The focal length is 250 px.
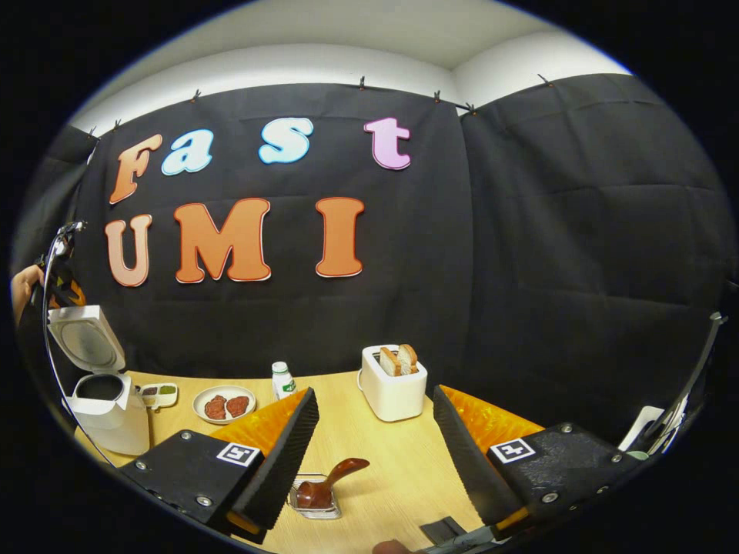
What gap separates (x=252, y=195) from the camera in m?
0.721

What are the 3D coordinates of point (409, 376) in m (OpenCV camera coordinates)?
(0.087, 0.250, 0.499)

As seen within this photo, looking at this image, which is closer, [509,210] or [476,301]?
[509,210]

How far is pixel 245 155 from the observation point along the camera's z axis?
2.272 feet

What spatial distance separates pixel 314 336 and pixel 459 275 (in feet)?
2.030

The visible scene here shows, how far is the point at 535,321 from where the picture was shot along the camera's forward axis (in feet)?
2.182

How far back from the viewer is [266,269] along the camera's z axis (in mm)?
769

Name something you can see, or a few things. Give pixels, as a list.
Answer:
- thin curved cable [683,396]

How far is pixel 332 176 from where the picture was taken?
2.587 feet

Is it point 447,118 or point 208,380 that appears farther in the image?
point 447,118

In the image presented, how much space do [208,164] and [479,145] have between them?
3.584 feet

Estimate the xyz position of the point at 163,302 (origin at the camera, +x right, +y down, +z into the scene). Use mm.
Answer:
(-772, 103, 676)

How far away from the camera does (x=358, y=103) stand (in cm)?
78.2

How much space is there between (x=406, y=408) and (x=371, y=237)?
0.621 m

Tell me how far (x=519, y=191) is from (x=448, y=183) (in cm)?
30.2

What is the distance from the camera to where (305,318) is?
825mm

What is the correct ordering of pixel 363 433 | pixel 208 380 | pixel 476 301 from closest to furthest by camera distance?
pixel 363 433 → pixel 208 380 → pixel 476 301

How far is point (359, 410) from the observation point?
57.0cm
